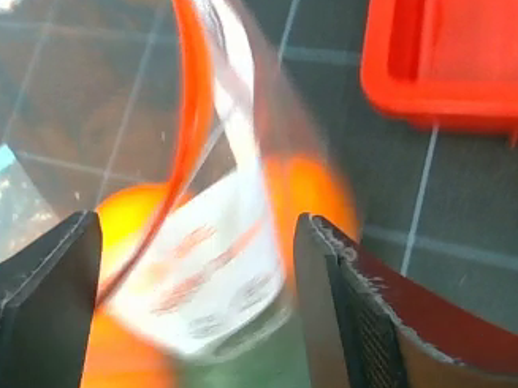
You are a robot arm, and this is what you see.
To slide the bag at (129,94) to the horizontal centre of the photo, which way should it move, left or right?
A) left
B) right
Answer: B
Which image half, right or left, should the arm drop a lid in so it shares a side with the part of the bag at (129,94)?
A) left
B) right
Answer: A
